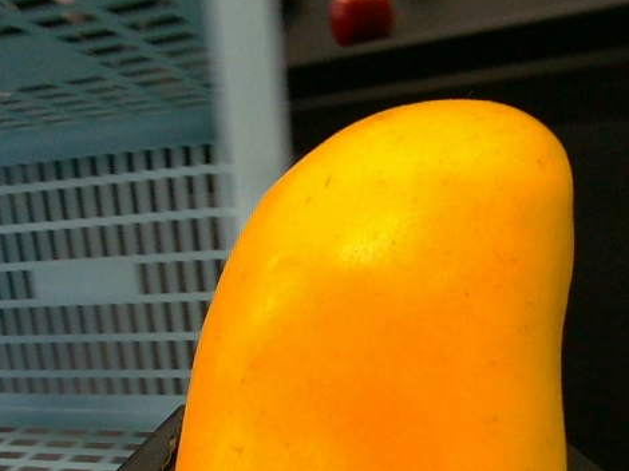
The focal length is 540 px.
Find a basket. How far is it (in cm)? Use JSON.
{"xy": [62, 240], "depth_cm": 36.7}
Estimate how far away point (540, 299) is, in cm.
6.8
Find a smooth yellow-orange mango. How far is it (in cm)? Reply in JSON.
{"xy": [383, 372], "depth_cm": 6.5}
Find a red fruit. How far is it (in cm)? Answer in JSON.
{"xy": [359, 11], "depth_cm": 74.9}
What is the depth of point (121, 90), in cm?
26.5
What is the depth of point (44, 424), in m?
0.40
